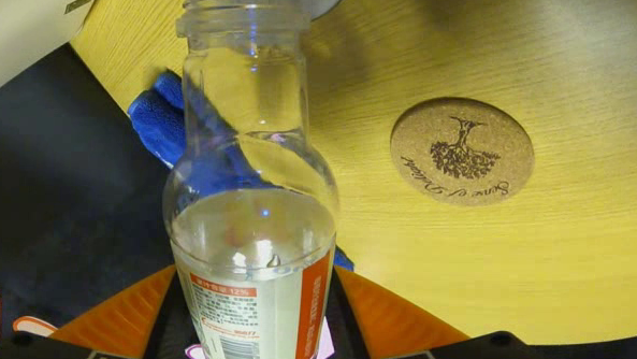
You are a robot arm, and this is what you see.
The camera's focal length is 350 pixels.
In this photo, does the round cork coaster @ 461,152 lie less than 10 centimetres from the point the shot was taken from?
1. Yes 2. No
2
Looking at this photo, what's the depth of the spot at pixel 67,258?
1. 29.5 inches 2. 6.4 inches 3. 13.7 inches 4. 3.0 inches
3
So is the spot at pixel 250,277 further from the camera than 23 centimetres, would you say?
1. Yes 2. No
2
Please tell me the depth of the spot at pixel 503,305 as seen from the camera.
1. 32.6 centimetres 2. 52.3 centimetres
1
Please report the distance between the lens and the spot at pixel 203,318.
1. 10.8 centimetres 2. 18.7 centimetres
1
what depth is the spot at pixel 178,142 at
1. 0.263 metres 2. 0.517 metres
1
